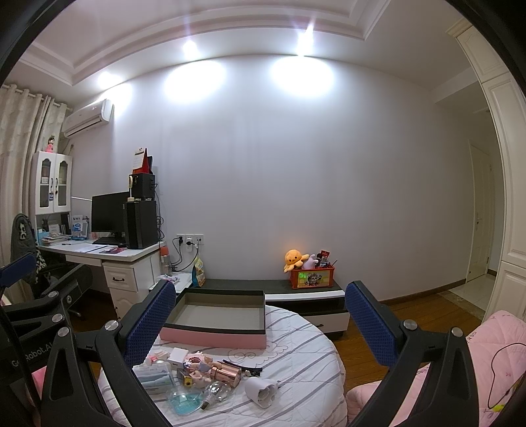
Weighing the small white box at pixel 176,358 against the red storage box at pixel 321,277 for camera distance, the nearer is the small white box.
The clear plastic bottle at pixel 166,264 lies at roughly 1.544 m from the camera.
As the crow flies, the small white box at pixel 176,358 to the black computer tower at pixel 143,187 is 1.343 m.
